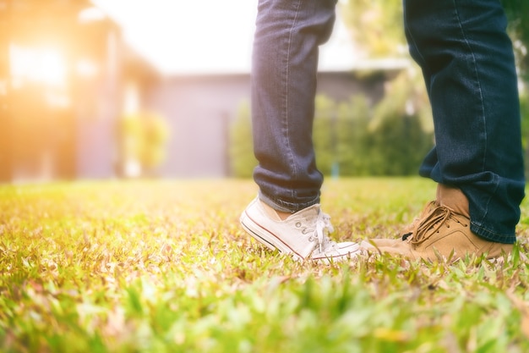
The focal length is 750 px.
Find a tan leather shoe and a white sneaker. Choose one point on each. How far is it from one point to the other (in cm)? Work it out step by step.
Tan leather shoe: at (440, 239), depth: about 146.2 cm
White sneaker: at (297, 233), depth: about 145.6 cm
Difference in the image plane: about 28.1 cm
Depth difference = 146.2 - 145.6 = 0.6 cm
Straight-line distance = sqrt(difference in the image plane^2 + depth difference^2) = sqrt(28.1^2 + 0.6^2) = 28.1 cm
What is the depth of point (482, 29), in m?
1.414
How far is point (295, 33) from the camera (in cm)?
140.3
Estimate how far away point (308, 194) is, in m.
1.449
